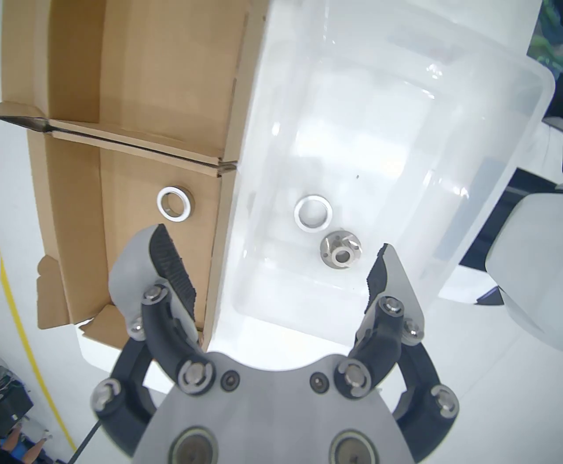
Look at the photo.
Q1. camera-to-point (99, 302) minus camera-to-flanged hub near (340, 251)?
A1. 9.2 centimetres

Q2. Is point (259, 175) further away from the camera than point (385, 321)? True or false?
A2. True

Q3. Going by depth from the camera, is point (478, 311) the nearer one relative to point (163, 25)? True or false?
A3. False

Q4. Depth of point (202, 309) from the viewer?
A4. 35.5 centimetres

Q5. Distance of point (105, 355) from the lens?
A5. 45.9 centimetres

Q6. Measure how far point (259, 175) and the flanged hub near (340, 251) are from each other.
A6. 14.5 centimetres

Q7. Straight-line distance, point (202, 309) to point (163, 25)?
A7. 39.2 centimetres

